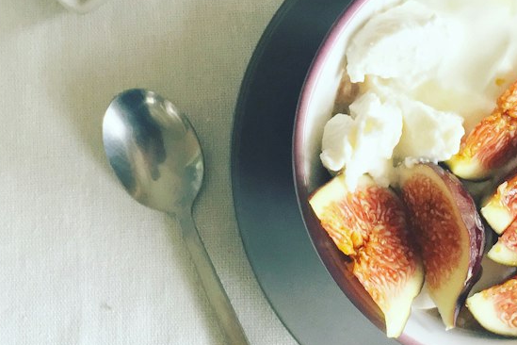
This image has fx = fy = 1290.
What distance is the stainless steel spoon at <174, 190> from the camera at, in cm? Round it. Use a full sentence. The camera sees the stainless steel spoon at <174, 190> at a depth of 41 cm.
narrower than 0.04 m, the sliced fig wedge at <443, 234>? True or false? True
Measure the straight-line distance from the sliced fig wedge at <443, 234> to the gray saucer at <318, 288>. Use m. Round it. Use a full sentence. distance from the sliced fig wedge at <443, 234> to the gray saucer at <318, 288> is roughly 0.05 m
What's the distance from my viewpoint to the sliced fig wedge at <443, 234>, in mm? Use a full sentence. The sliced fig wedge at <443, 234> appears at a camera distance of 371 mm.
